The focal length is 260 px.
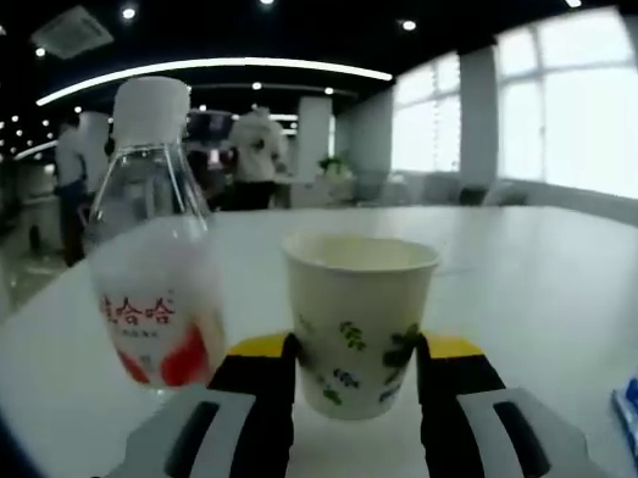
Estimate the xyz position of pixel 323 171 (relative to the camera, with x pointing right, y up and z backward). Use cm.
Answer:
(5.4, 87.0, -326.6)

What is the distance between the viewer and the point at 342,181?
3019 millimetres

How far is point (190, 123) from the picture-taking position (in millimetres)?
2500

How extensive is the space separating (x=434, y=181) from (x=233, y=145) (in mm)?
1970

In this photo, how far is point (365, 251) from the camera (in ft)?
0.414

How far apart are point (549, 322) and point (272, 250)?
16.59 inches

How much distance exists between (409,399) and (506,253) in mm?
414

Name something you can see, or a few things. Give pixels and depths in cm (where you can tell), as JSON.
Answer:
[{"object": "paper cup", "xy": [360, 322], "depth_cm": 8.2}, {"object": "white table", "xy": [538, 292], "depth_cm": 24.6}, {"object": "clear bottle", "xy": [154, 292]}]

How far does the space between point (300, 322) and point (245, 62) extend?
393.3 cm

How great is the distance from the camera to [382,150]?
4461 millimetres

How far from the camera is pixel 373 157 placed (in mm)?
4740

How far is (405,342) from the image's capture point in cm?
8.9

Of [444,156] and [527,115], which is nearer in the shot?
[527,115]

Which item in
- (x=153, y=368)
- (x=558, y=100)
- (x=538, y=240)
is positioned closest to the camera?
(x=153, y=368)

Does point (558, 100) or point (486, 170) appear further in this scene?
point (486, 170)

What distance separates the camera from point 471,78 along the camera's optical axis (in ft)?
7.405

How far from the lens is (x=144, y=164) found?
0.227ft

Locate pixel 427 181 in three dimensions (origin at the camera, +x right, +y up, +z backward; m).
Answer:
(1.042, 0.558, -2.304)
